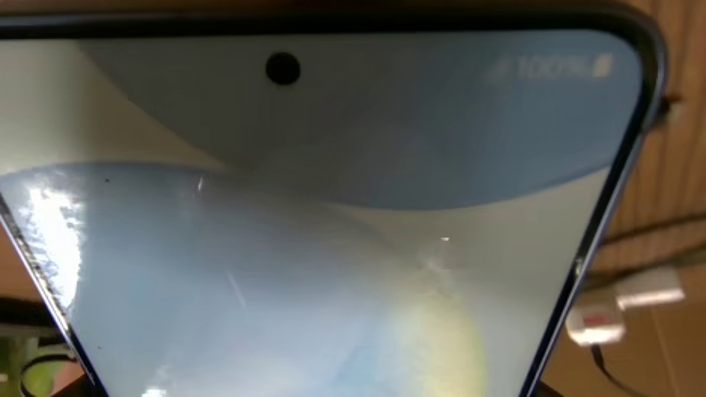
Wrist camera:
**Question:** So how far away from us is pixel x=228, y=247 in this picture? (in millimetres) Reply in plain English.
**Answer:** Somewhere near 64 mm.

**Question:** Could you estimate how far pixel x=161, y=232 is from the camera? (in millimetres) Reply in plain English.
**Answer:** It's about 62 mm away.

**Question:** For this image, determine the depth of pixel x=389, y=247. (in millimetres) Reply in plain English.
**Answer:** Looks like 65 mm.

**Question:** How far is pixel x=559, y=51 from me, looking through this camera? (in millimetres) Reply in plain English.
**Answer:** 52 mm.

**Question:** 44 mm — is pixel x=321, y=357 closer than that to the camera? Yes or no?
**Answer:** no

**Question:** So how far away from us is pixel x=452, y=275 in this picture? (in millimetres) Reply in plain English.
**Answer:** Approximately 68 mm.

**Question:** What's the camera depth reading for pixel x=41, y=175? (in millimetres) Reply in plain English.
**Answer:** 57 mm from the camera.

